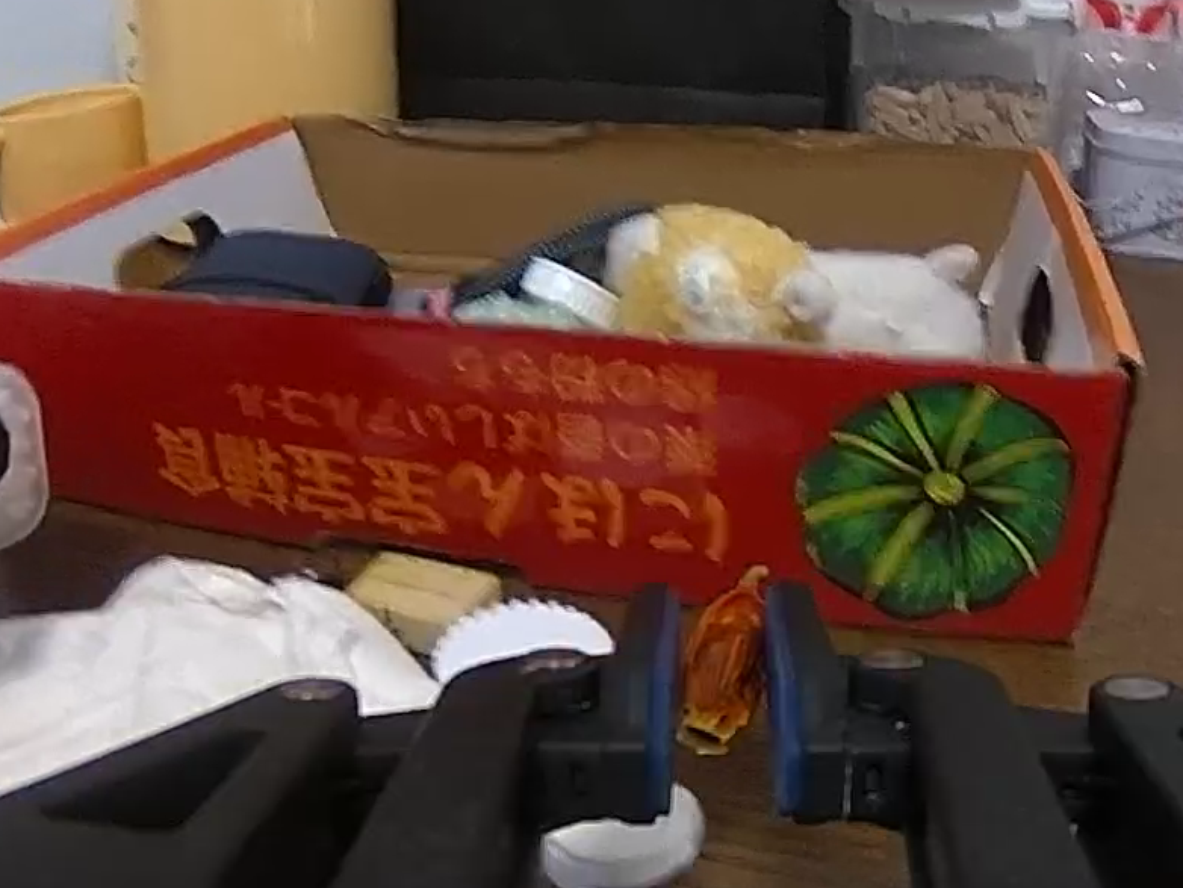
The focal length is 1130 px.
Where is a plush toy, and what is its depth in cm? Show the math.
Pixel: (687, 271)
Endpoints: (606, 271), (823, 275)
Span in the image = sqrt((823 - 606)^2 + (275 - 271)^2) = 217 px
True span ≈ 5.9 cm
Depth = focal length * true span / span in the image = 1130 * 5.9 / 217 = 30.7 cm
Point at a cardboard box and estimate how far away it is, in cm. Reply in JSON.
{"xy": [947, 496], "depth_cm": 23.6}
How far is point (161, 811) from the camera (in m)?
0.070
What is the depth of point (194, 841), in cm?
6.1
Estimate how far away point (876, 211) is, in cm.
44.3
